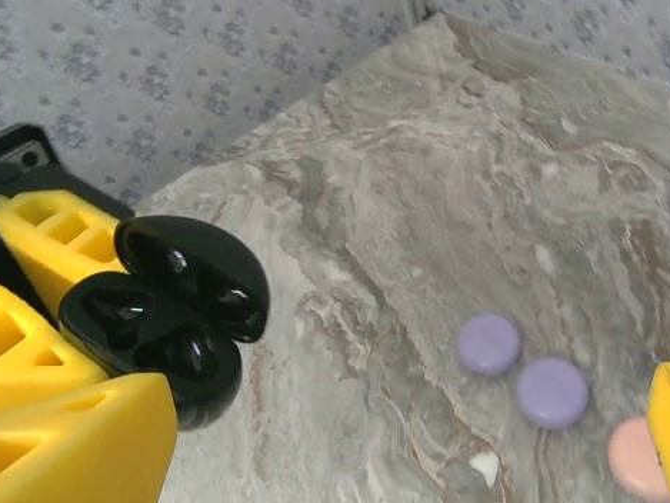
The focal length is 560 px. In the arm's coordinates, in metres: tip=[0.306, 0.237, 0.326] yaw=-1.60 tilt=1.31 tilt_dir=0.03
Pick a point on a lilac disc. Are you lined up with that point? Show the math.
Lilac disc: pixel (490, 336)
Where the gripper would land if lowered vertically: below the image
Offset right in the image ≈ -0.001 m
Offset up in the image ≈ 0.199 m
Image right, in the arm's axes = (cos(yaw), sin(yaw)) = (cos(-1.60), sin(-1.60)) = (-0.029, -1.000)
Image up, in the arm's axes = (-sin(yaw), cos(yaw)) = (1.000, -0.029)
Move = offset right × image right + offset up × image up = -0.001 × (-0.029, -1.000) + 0.199 × (1.000, -0.029) = (0.199, -0.005) m
Goal = tip + move = (0.306, 0.237) + (0.199, -0.005) = (0.505, 0.232) m
Distance to move = √(0.199² + (-0.005)²) = 0.199 m
Lined up (within 0.02 m)? 0.199 ≥ 0.02, so no
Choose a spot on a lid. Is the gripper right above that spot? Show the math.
Lid: pixel (189, 257)
Where the gripper would land if lowered vertically: below the image
Offset right in the image ≈ -0.056 m
Offset up in the image ≈ 0.045 m
Image right, in the arm's axes = (cos(yaw), sin(yaw)) = (cos(-1.60), sin(-1.60)) = (-0.029, -1.000)
Image up, in the arm's axes = (-sin(yaw), cos(yaw)) = (1.000, -0.029)
Move = offset right × image right + offset up × image up = -0.056 × (-0.029, -1.000) + 0.045 × (1.000, -0.029) = (0.047, 0.055) m
Goal = tip + move = (0.306, 0.237) + (0.047, 0.055) = (0.353, 0.292) m
Distance to move = √(0.047² + 0.055²) = 0.072 m
Lined up (within 0.02 m)? 0.072 ≥ 0.02, so no
